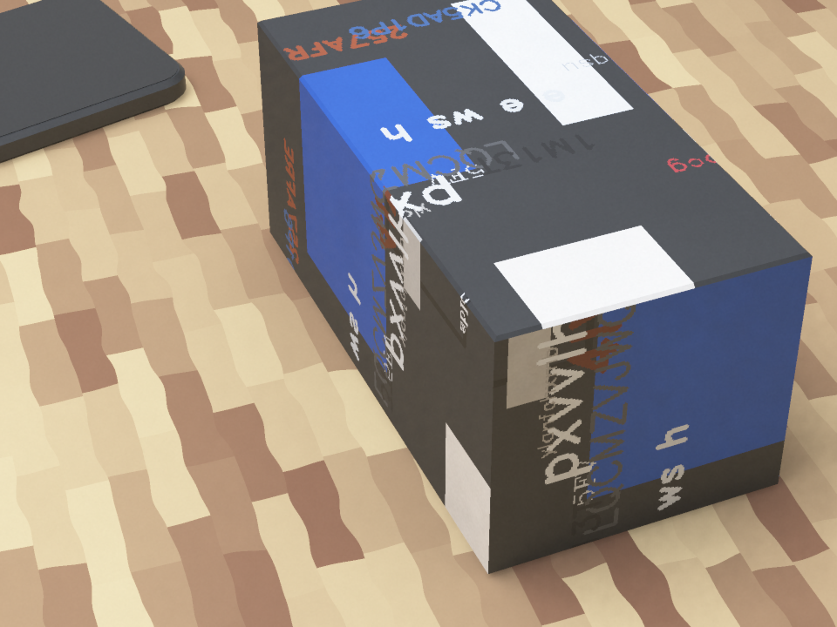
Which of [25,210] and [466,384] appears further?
[25,210]

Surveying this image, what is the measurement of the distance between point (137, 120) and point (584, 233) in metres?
0.203

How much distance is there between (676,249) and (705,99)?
18.4 centimetres

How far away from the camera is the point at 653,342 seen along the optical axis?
1.270ft

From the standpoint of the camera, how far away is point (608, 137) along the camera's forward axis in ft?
1.400

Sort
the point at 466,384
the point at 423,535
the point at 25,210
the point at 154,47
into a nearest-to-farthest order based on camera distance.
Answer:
the point at 466,384
the point at 423,535
the point at 25,210
the point at 154,47

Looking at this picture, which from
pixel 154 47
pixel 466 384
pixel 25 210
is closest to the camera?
pixel 466 384

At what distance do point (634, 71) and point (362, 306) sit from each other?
170 mm

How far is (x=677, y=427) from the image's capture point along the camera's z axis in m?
0.405

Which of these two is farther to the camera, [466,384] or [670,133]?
[670,133]

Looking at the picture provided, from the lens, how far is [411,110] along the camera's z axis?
1.431 ft

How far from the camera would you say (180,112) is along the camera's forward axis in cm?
56.0

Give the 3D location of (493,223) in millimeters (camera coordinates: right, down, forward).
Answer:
(16, -19, 400)

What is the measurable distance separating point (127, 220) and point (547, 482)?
0.170m

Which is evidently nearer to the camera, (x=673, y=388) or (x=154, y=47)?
(x=673, y=388)

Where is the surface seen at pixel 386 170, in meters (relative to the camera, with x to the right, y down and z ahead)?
(-0.007, -0.032, 0.416)

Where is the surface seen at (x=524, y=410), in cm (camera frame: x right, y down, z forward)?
(2.1, 2.0, 38.3)

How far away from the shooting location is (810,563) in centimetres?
41.1

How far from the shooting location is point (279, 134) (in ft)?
1.566

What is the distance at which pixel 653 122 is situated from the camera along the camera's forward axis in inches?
17.00

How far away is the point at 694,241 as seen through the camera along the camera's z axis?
394mm

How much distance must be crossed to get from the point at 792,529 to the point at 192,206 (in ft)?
0.633

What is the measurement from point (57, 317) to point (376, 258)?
0.326ft
